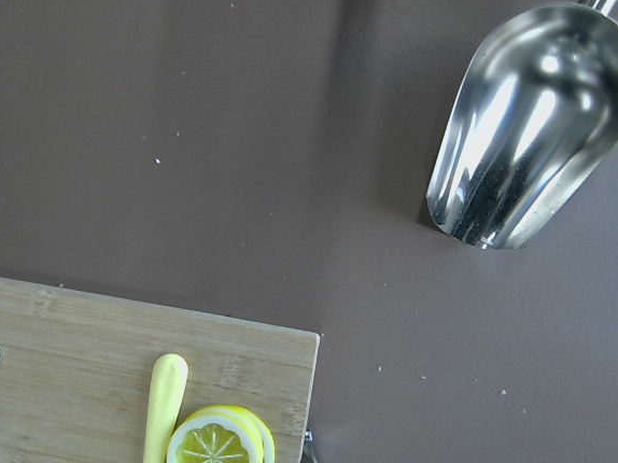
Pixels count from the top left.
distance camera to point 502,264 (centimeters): 32.8
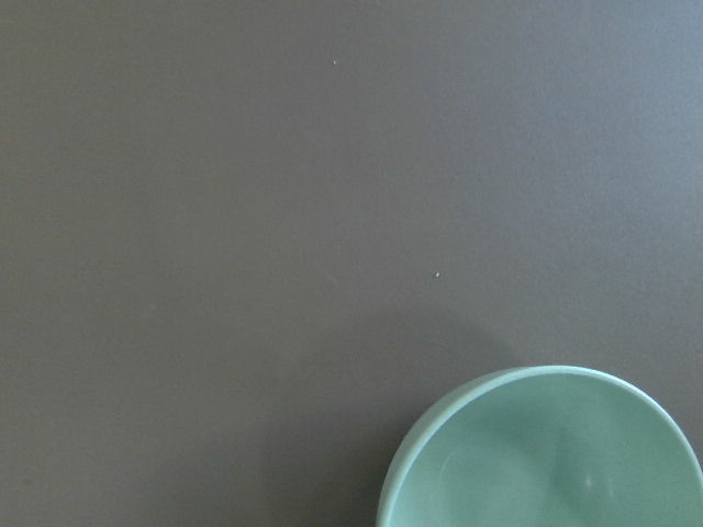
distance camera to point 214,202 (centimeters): 22.3
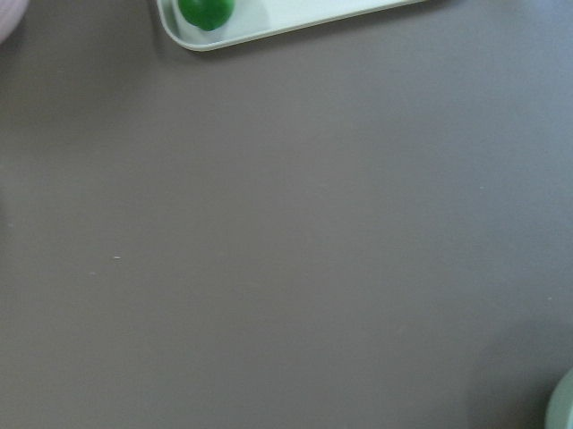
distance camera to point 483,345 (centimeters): 34.5
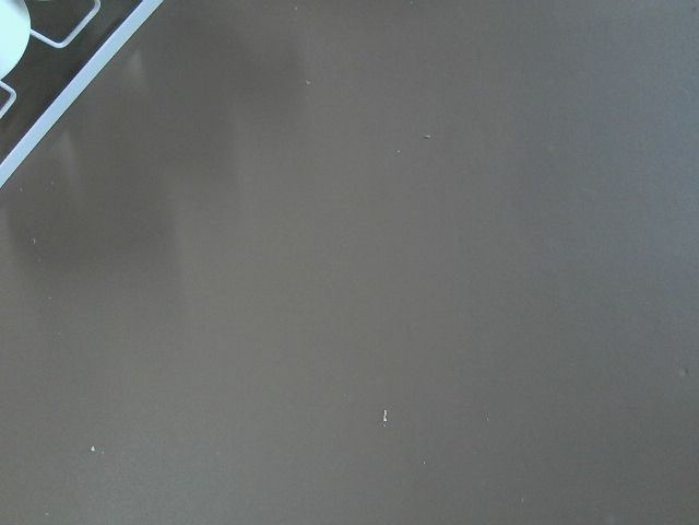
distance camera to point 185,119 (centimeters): 34.7
